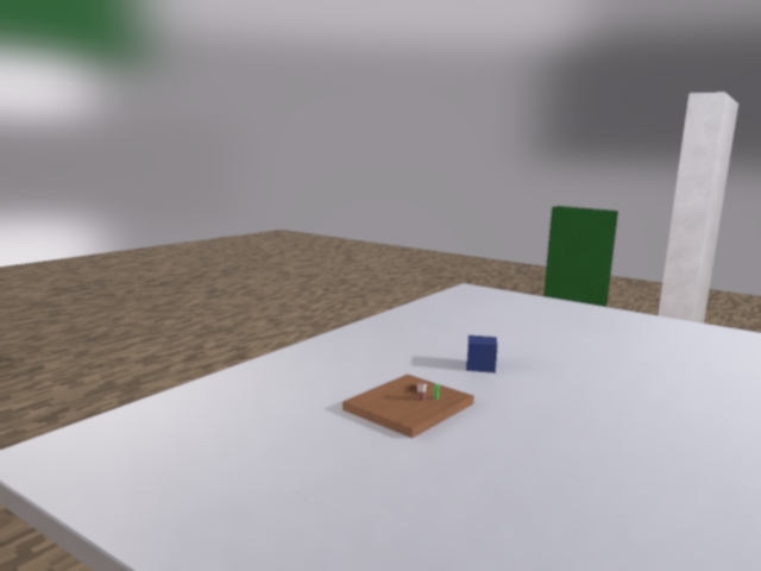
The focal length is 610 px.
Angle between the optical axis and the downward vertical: 77°
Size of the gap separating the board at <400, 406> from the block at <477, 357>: 10.7 cm
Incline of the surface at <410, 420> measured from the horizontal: 1°
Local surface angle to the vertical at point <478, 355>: 0°
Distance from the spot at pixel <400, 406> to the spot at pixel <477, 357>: 22.2 cm
